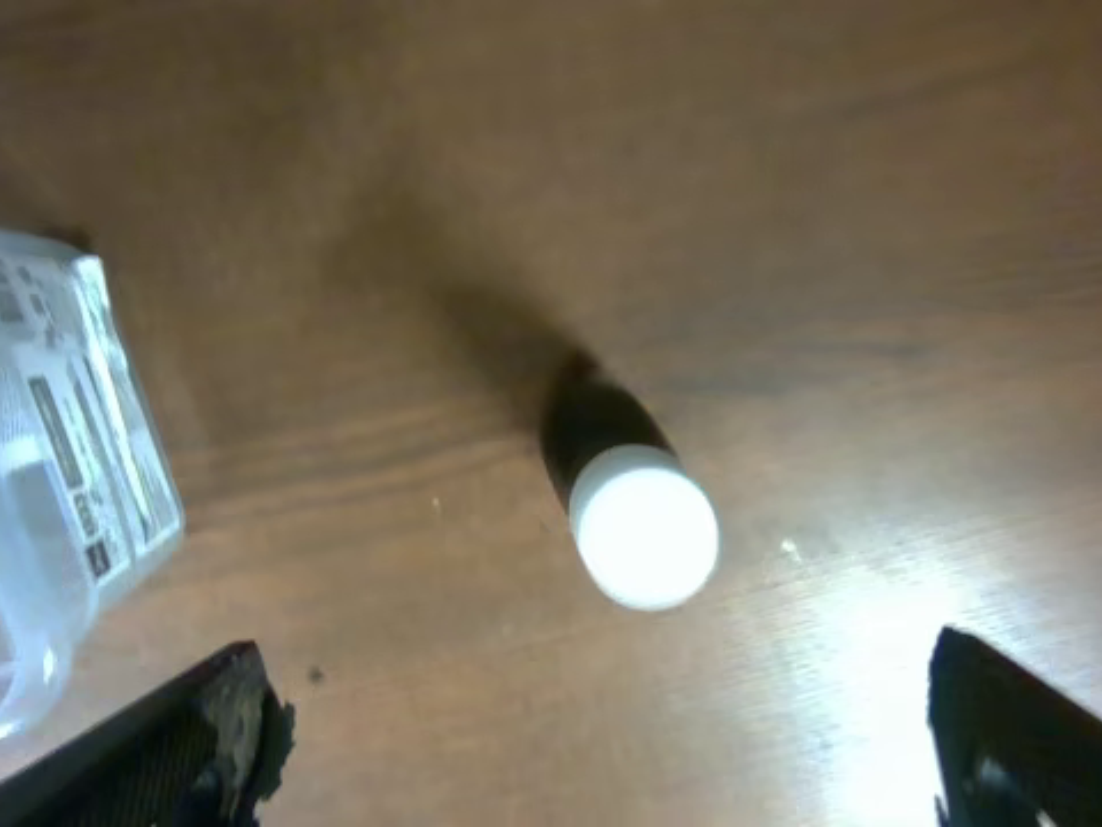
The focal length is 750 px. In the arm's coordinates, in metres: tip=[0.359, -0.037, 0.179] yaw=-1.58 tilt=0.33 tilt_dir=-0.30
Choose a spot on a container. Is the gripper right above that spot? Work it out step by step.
Container: pixel (12, 508)
Where the gripper would land: (523, 447)
Offset right in the picture ≈ -0.121 m
Offset up in the picture ≈ 0.003 m
Picture right, in the arm's axes = (cos(yaw), sin(yaw)) = (cos(-1.58), sin(-1.58)) = (-0.009, -1.000)
Picture up, in the arm's axes = (-sin(yaw), cos(yaw)) = (1.000, -0.009)
Move = offset right × picture right + offset up × picture up = -0.121 × (-0.009, -1.000) + 0.003 × (1.000, -0.009) = (0.004, 0.121) m
New position = tip + move = (0.359, -0.037) + (0.004, 0.121) = (0.363, 0.084) m
Length of the move = √(0.004² + 0.121²) = 0.121 m
Lined up (within 0.02 m)? 0.121 ≥ 0.02, so no
